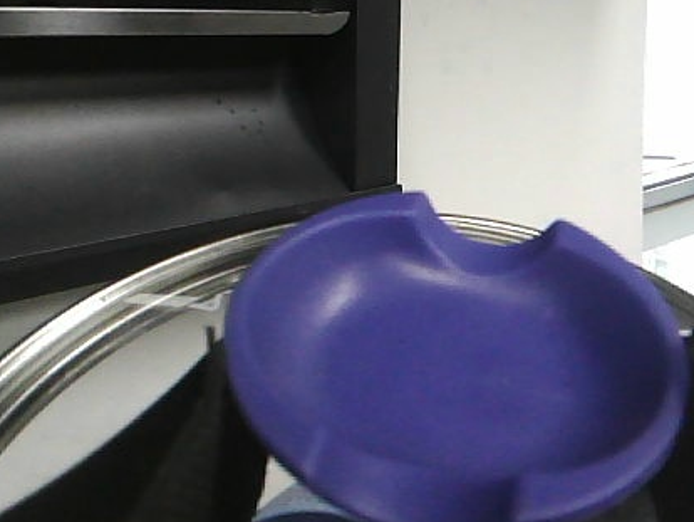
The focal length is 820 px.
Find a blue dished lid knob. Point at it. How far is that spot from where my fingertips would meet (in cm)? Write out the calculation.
Where the fingertips would meet: at (464, 389), depth ≈ 11.6 cm
Blue dished lid knob: at (460, 388), depth ≈ 11.0 cm
Forward = object depth - fingertip depth = 11.0 - 11.6 = -0.6 cm
Right of the fingertips ≈ -0.1 cm
Down from the fingertips ≈ -0.2 cm
Total distance = √(forward² + right² + down²) = √((-0.6)² + (-0.1)² + (-0.2)²) = 0.6 cm
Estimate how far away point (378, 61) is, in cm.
48.3
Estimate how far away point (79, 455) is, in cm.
46.2
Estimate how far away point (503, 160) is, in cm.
68.0
